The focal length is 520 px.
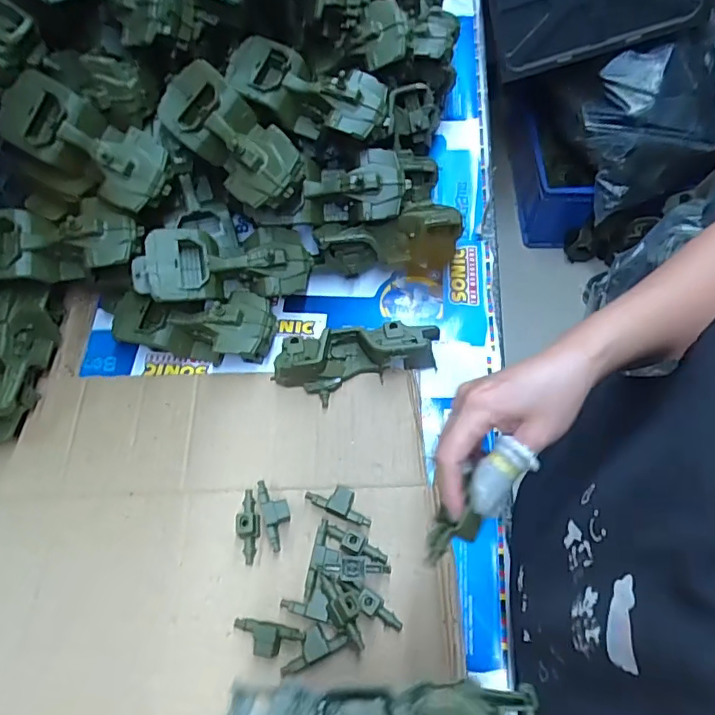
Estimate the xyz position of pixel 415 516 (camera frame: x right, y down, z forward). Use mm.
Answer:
(57, 157, 512)

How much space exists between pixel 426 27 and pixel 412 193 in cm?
23.0

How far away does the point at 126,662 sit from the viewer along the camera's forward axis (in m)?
0.464

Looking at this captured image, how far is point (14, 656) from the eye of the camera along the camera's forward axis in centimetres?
46.7

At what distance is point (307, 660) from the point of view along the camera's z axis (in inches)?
17.54

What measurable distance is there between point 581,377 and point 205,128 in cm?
45.1

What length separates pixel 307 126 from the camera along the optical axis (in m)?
0.578

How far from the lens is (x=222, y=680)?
45.8 centimetres

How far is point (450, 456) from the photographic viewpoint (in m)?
0.308

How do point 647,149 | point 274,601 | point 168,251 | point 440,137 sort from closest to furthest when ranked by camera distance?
point 274,601 < point 168,251 < point 440,137 < point 647,149

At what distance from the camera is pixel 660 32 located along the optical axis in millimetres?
1067

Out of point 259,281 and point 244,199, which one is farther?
point 259,281

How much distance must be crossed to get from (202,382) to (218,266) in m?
0.132

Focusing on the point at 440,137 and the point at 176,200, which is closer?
the point at 176,200

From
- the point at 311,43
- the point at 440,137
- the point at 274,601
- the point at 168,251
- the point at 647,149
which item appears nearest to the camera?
the point at 274,601

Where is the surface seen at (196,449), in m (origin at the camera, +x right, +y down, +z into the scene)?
(-0.171, 0.097, 0.549)

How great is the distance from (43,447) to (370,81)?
523mm

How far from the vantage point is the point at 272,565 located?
1.637ft

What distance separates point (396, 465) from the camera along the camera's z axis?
533mm

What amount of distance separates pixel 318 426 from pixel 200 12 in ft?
1.544

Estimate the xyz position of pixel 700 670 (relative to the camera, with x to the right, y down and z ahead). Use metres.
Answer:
(0.127, 0.116, 0.192)

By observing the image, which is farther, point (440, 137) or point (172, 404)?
point (440, 137)

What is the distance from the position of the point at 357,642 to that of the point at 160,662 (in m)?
0.180
